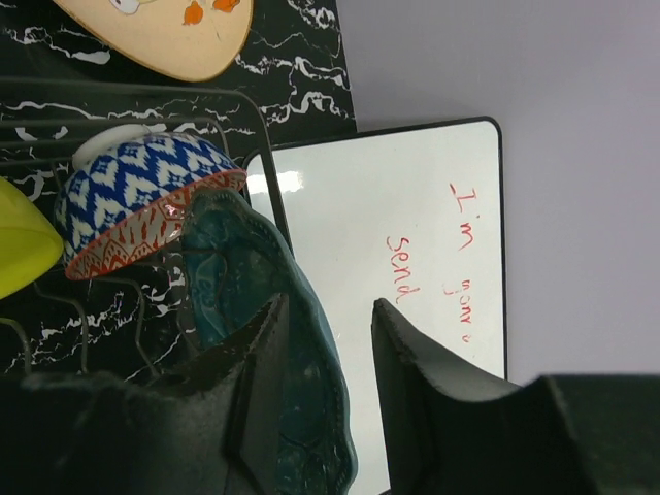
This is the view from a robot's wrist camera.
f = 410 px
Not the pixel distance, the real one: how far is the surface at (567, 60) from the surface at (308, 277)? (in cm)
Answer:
They're about 33.8cm apart.
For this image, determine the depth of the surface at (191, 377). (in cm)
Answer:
Its depth is about 7.5cm.
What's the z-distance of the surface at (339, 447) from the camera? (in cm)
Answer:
About 20.2cm.
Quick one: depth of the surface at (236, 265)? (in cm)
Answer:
Roughly 26.2cm.
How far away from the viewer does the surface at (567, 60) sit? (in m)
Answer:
Around 0.401m.
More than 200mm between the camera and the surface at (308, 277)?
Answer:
Yes
